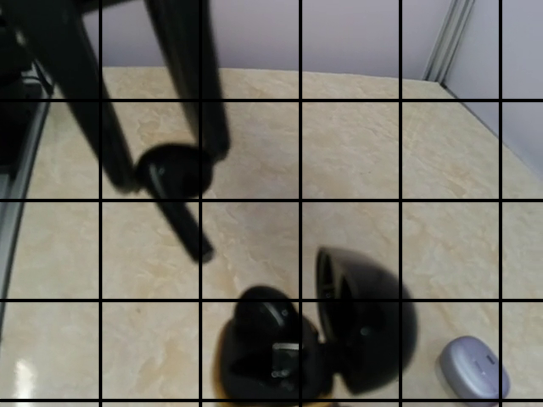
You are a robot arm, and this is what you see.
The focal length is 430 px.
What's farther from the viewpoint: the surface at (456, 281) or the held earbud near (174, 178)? The surface at (456, 281), by depth.
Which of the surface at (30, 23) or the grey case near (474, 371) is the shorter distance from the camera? The surface at (30, 23) is closer to the camera.
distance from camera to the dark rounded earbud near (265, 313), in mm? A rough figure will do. That's 97 millimetres.
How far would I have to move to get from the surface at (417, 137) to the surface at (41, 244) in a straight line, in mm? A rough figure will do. 526 millimetres or so.
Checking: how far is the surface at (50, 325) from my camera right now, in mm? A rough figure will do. Roughly 304 millimetres.
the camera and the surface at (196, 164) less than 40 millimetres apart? no
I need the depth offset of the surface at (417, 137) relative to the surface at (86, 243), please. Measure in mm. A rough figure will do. It's 260 millimetres farther away.
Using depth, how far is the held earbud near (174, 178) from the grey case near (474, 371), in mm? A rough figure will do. Just about 310 millimetres.
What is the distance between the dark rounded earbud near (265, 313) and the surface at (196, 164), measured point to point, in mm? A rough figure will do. They're about 38 millimetres apart.
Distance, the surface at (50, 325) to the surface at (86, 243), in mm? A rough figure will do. My estimate is 88 millimetres.
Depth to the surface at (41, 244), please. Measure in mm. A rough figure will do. About 361 millimetres from the camera.
